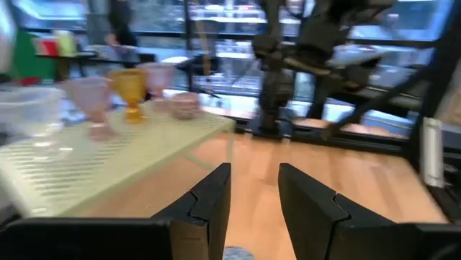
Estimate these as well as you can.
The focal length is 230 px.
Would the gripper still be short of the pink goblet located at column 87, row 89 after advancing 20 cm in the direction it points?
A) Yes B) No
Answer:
A) Yes
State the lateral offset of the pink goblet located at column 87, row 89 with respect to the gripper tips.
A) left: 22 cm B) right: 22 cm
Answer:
A) left: 22 cm
